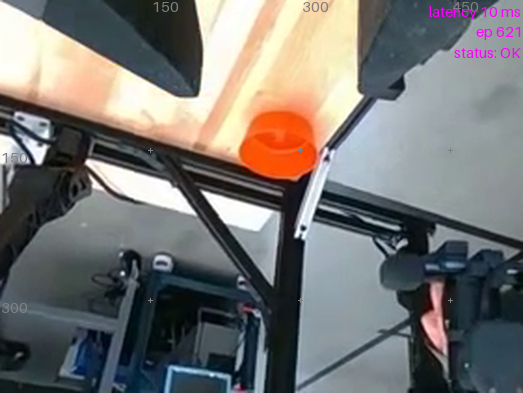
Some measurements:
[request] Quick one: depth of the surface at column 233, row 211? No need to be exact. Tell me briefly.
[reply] Maybe 108 centimeters.
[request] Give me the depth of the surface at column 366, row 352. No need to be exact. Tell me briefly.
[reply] 383 centimeters.
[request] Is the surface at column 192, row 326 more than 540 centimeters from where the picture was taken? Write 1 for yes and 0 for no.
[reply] 0
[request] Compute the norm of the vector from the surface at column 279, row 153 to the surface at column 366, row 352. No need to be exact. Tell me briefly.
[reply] Looks like 317 centimeters.
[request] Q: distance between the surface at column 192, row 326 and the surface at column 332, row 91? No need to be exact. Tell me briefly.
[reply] Close to 241 centimeters.
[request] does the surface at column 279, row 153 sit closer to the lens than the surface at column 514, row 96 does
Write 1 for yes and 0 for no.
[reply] 1
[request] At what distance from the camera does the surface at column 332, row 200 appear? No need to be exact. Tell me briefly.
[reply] 103 centimeters from the camera.
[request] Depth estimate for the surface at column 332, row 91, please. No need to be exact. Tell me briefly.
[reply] Its depth is about 82 centimeters.
